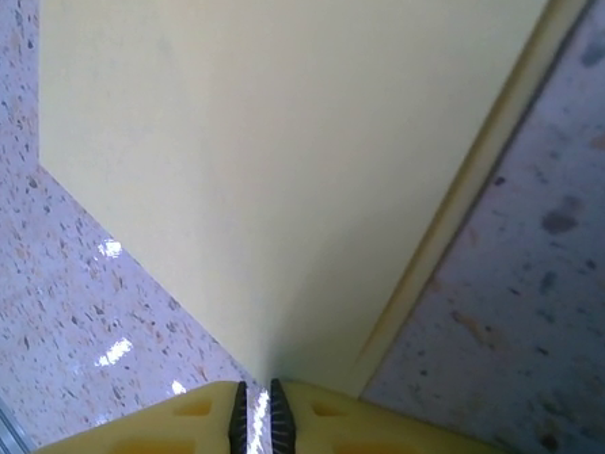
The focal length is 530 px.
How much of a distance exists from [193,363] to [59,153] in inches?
2.27

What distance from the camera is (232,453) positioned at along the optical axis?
2.89 inches

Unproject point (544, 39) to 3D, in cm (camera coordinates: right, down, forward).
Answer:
(2.3, -1.8, 5.1)

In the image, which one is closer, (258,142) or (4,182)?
(258,142)

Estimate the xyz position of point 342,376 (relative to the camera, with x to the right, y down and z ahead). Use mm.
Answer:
(6, 23, 83)

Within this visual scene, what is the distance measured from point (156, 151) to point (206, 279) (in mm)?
25

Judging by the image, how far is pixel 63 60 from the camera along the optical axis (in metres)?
0.105

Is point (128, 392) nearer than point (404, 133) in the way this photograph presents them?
No

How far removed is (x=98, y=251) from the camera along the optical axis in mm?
122

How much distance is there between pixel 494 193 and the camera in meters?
0.059

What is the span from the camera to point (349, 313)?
3.06 inches

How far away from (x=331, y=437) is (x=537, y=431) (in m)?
0.024

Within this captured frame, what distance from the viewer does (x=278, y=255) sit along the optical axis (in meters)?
0.083

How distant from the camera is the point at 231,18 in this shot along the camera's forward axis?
73 millimetres

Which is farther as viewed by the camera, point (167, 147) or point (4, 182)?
point (4, 182)

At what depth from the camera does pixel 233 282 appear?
0.092 meters

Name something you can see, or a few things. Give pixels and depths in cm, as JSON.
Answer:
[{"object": "sheet", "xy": [308, 83], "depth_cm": 6.9}]

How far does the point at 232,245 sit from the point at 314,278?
0.017 m
